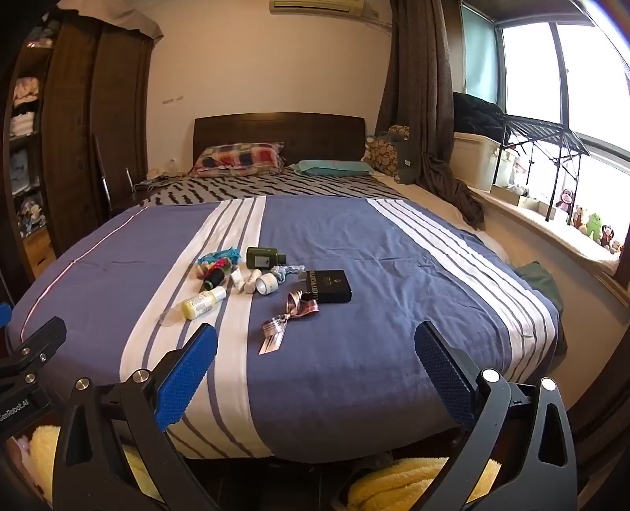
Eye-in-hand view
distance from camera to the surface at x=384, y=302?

399 mm

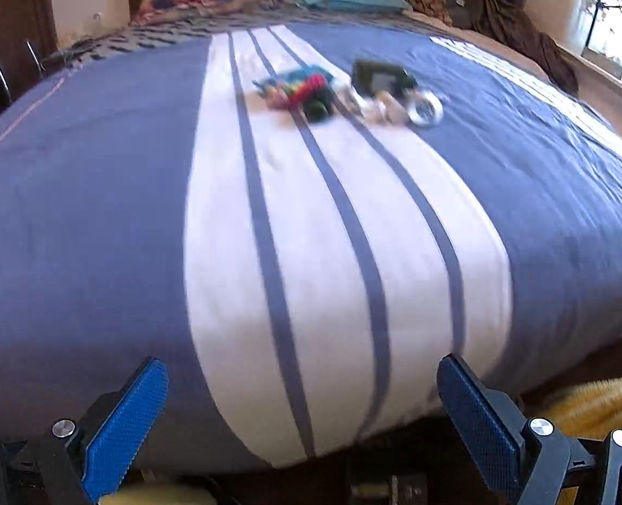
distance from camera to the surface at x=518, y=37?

952 mm

